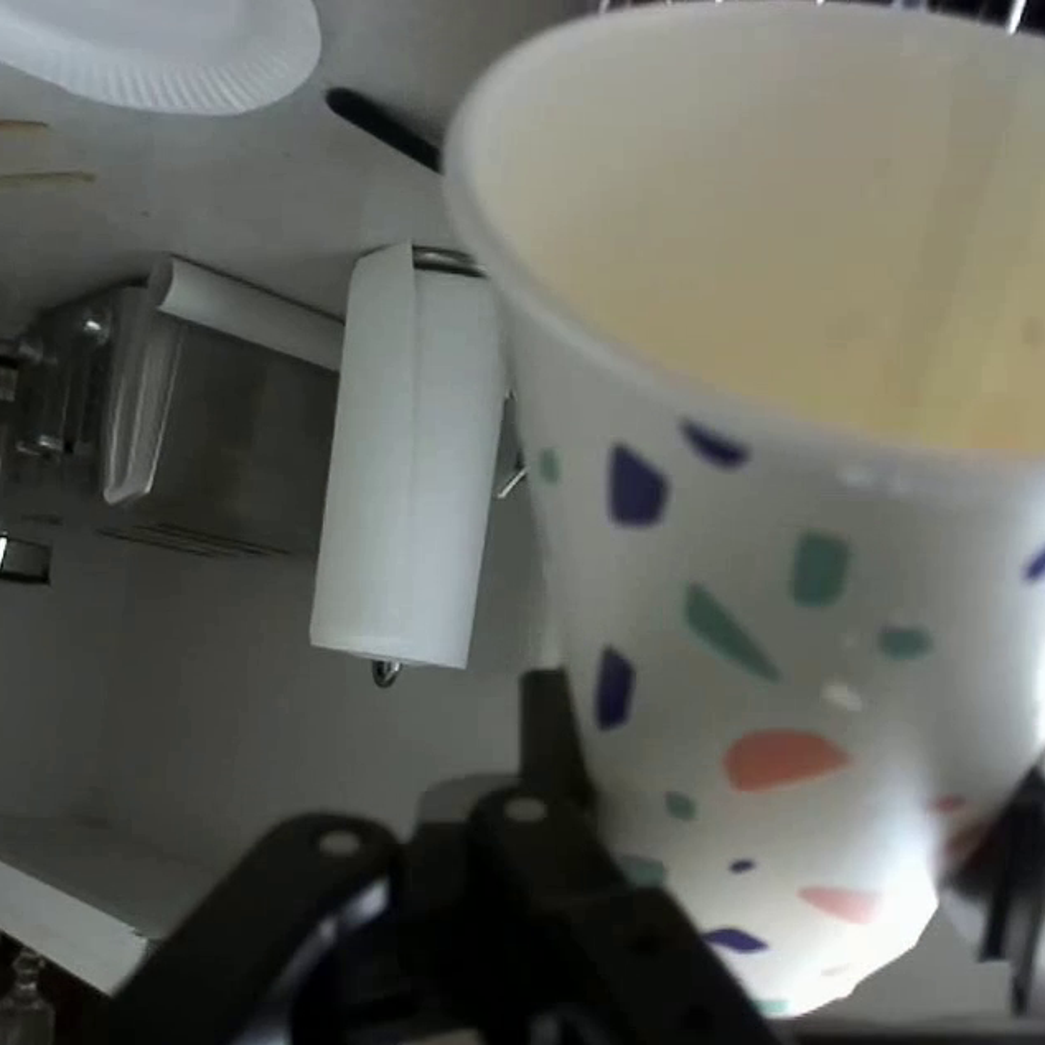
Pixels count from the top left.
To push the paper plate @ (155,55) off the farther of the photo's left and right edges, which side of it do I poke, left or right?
Left

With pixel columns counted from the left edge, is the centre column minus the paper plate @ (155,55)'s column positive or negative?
Positive

